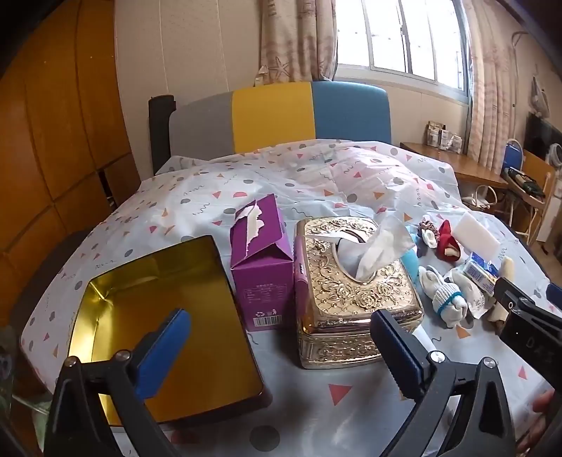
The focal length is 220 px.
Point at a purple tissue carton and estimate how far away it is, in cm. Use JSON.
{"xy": [261, 267], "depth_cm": 19.6}
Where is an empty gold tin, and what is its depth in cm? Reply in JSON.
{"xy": [146, 298], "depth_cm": 31.4}
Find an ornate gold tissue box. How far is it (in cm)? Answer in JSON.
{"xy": [354, 292], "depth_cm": 17.9}
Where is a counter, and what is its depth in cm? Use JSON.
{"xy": [316, 415], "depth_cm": 17.1}
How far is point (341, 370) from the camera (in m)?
0.210
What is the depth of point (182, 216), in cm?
48.8
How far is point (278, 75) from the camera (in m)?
0.871
